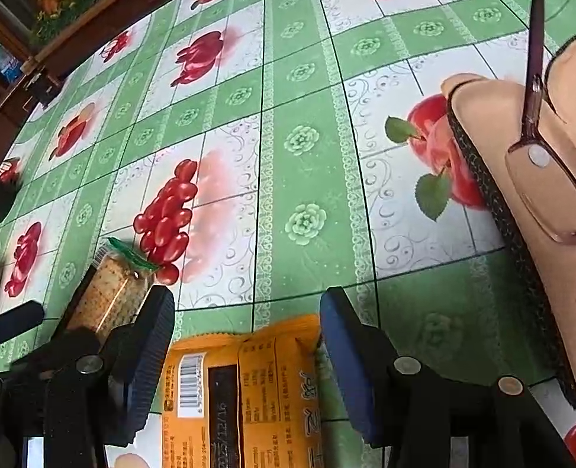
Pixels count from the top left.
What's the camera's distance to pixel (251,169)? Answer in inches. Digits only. 9
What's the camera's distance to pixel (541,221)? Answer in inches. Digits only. 5
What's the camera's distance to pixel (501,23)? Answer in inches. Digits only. 7
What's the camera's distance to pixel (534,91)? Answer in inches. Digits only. 5
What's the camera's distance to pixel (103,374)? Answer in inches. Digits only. 3
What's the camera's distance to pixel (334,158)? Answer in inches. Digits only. 8
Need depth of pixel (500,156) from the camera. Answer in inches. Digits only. 5
